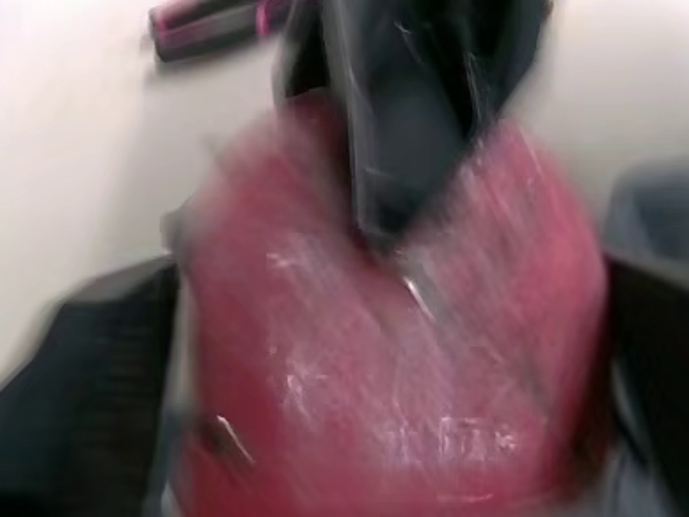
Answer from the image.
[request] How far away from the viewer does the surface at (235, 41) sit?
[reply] 14.5 inches
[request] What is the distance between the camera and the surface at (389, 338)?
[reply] 3.3 inches
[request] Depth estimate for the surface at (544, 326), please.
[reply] 3.3 inches
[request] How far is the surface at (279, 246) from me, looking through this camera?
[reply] 3.4 inches
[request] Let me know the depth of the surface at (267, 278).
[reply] 3.3 inches
